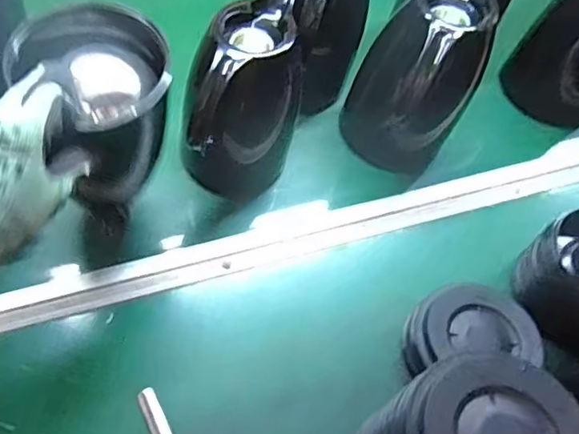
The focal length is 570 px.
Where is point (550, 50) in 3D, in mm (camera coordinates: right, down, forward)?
(312, -206, 782)

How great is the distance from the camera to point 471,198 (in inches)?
29.22

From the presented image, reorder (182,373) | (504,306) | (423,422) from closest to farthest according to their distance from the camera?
(423,422)
(182,373)
(504,306)

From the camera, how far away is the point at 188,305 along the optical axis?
0.593m

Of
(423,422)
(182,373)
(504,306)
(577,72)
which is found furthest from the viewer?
(577,72)

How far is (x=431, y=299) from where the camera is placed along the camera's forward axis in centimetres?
61.3

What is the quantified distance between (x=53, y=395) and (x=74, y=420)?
0.107 ft

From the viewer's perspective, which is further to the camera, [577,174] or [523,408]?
[577,174]

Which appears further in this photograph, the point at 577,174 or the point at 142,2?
the point at 142,2

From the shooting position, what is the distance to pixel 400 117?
610 mm

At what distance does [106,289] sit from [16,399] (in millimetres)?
143

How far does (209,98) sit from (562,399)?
35.8 cm

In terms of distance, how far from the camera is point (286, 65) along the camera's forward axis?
1.898ft

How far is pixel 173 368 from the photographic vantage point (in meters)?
0.558

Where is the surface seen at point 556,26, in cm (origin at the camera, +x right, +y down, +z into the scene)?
(31.3, -23.0, 76.7)

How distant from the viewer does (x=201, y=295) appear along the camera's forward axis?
602mm

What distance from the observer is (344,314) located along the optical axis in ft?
2.035

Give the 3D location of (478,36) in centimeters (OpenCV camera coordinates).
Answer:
(18.1, -18.0, 61.8)

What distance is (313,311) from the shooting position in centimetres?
61.7

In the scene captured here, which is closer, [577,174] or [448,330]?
[448,330]

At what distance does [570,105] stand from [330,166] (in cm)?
30.7

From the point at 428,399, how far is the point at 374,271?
24.7 centimetres

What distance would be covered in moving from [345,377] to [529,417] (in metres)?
0.202
